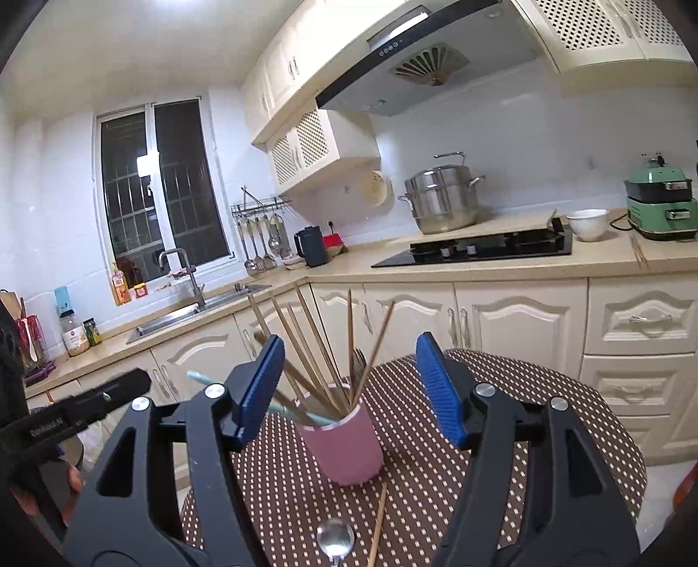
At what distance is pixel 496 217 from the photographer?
1.014 m

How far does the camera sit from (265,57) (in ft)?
4.276

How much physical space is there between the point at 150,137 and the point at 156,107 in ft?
0.920

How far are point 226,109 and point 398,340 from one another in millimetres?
1952

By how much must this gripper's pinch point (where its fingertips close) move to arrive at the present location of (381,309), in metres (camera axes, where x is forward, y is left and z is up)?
(0.907, -0.120, -0.121)

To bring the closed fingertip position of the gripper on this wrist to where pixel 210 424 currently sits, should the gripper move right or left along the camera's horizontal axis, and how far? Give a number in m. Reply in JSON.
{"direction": "left", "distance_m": 0.041}

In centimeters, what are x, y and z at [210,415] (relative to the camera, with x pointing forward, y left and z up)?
(6.3, 4.1, -4.3)

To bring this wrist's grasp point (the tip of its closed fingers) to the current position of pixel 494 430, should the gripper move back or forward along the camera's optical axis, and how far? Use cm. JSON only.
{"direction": "back", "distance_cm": 7.4}

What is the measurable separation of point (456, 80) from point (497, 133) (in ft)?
1.087

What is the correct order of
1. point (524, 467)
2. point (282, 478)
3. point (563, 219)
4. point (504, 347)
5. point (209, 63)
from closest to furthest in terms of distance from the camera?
point (524, 467), point (282, 478), point (504, 347), point (563, 219), point (209, 63)

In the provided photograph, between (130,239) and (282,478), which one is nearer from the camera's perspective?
(282,478)

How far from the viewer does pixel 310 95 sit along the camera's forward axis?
1269mm

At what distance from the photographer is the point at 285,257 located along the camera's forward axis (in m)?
1.871

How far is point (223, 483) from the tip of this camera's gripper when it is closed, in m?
0.094

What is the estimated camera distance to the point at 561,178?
32.15 inches

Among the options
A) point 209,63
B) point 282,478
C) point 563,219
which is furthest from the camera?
point 209,63

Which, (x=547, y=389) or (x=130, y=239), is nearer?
(x=547, y=389)

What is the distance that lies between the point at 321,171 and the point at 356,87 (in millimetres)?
633

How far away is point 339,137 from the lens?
4.263 feet

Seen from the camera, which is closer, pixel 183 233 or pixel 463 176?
pixel 463 176

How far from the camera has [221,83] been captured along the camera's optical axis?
1550mm

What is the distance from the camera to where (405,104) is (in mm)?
1196

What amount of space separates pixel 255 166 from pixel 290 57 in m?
0.857

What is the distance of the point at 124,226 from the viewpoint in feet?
4.171

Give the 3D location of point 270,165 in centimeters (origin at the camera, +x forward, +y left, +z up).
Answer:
(184.3, 59.5, 77.4)

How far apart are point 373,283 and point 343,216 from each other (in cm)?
98.9

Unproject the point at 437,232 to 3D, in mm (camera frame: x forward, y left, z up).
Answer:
(990, -336, 142)
